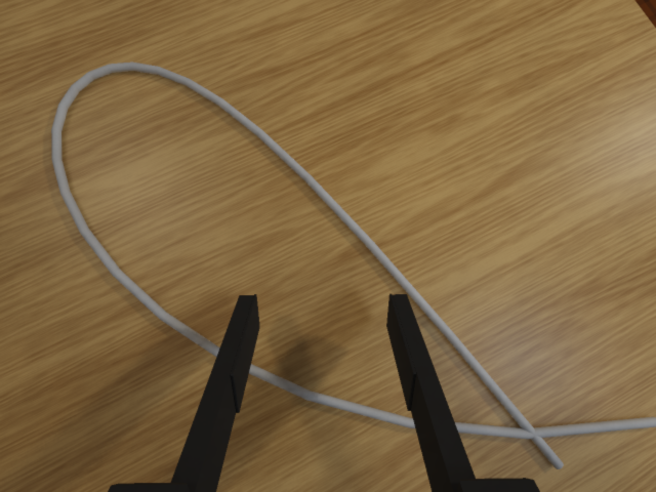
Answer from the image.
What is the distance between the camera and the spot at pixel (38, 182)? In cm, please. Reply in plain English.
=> I'd say 17.3 centimetres.
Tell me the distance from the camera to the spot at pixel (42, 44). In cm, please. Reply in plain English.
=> The spot at pixel (42, 44) sits about 18.6 centimetres away.
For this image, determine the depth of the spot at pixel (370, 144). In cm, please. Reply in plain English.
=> Looks like 18.2 centimetres.
